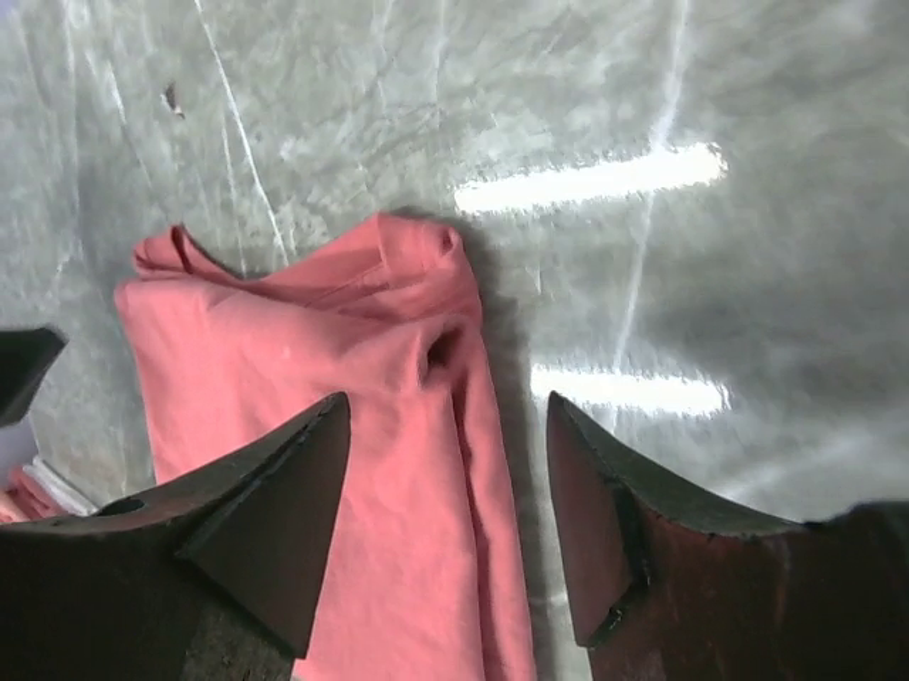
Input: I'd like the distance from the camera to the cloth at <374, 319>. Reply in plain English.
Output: The depth is 209mm.
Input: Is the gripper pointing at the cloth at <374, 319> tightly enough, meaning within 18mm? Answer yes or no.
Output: no
